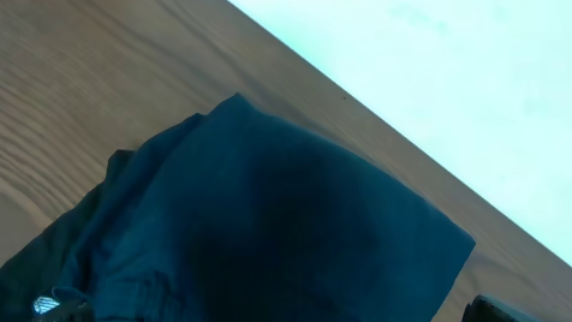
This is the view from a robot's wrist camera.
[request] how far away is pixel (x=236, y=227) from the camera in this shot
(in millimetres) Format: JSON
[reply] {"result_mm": 298}
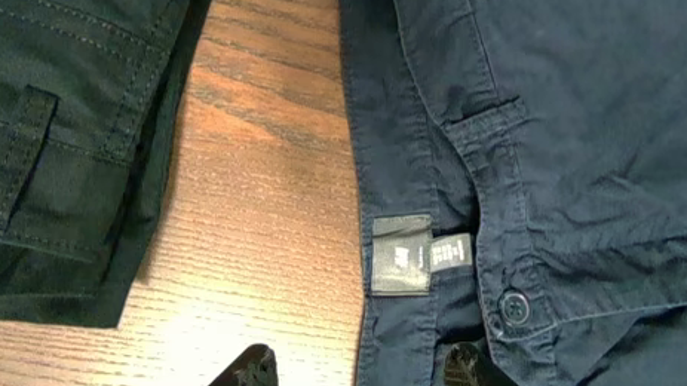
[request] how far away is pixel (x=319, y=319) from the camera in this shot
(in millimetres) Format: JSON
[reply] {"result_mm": 241}
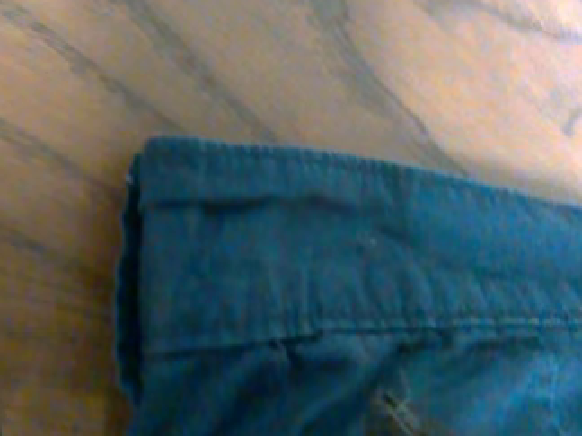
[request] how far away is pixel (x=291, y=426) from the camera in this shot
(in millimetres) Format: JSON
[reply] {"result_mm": 121}
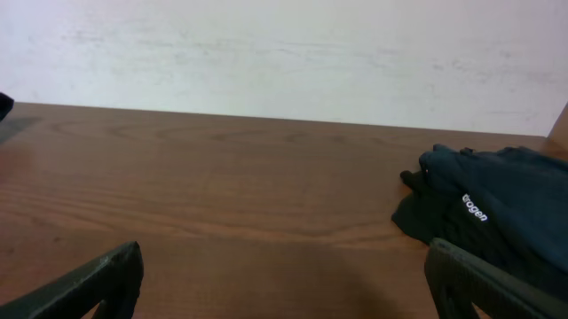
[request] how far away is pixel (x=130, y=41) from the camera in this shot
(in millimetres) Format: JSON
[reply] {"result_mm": 545}
